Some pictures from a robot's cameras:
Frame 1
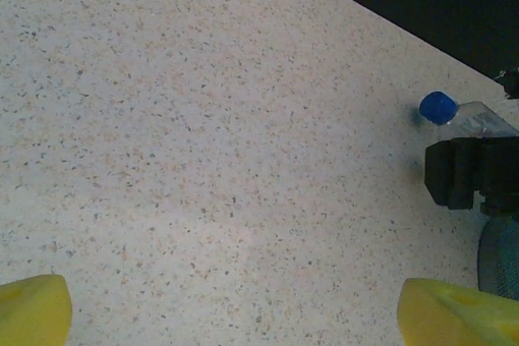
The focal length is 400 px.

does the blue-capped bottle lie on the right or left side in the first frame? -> right
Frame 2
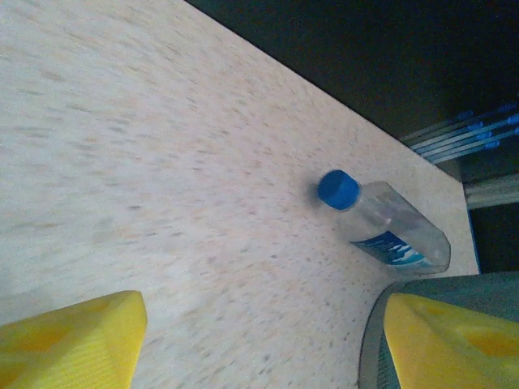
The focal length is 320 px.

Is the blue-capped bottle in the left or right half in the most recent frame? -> right
